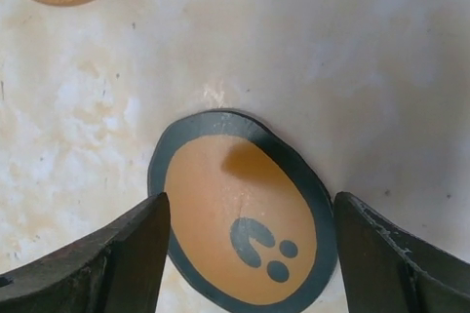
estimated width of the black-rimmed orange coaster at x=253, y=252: 9 cm
